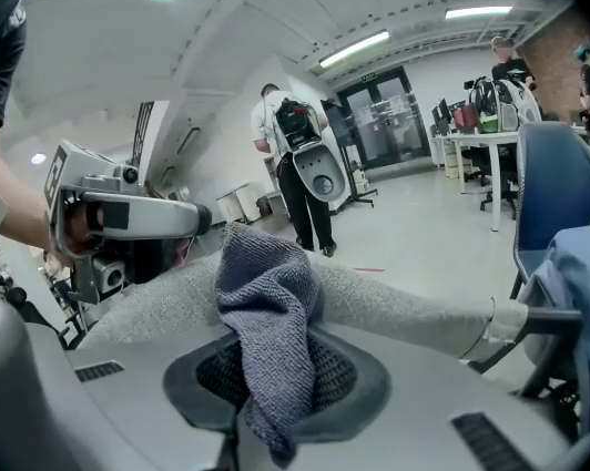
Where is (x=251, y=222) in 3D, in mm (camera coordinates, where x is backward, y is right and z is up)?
(-3340, -891, 272)

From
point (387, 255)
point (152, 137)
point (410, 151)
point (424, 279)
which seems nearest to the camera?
point (424, 279)

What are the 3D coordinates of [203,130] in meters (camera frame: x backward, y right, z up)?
(-3.316, -2.173, 2.568)

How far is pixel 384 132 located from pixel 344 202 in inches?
103.07

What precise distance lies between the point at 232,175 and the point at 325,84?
3.175 meters

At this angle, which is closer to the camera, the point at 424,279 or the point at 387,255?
the point at 424,279

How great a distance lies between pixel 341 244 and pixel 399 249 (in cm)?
64.7

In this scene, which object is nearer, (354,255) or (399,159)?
(354,255)

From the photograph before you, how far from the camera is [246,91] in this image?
2.411 metres

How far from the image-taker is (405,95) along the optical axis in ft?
9.983

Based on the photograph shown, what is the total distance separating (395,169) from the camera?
407.4 centimetres

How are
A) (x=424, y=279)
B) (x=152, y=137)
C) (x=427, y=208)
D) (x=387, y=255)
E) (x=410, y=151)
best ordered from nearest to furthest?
(x=424, y=279) < (x=387, y=255) < (x=427, y=208) < (x=152, y=137) < (x=410, y=151)

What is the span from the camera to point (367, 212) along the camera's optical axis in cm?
245.4

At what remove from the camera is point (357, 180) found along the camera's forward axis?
3.159m

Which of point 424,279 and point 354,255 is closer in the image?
point 424,279

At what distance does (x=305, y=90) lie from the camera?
2441 mm

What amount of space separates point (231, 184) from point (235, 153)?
783 mm

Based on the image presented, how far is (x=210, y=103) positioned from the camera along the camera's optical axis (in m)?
2.604

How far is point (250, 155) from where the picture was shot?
3.075 m

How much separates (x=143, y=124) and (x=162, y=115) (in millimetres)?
1869

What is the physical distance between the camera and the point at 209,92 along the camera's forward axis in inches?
78.93

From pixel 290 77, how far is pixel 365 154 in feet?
9.960

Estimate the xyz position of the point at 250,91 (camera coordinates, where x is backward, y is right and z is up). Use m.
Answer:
(-2.385, -0.755, 2.589)
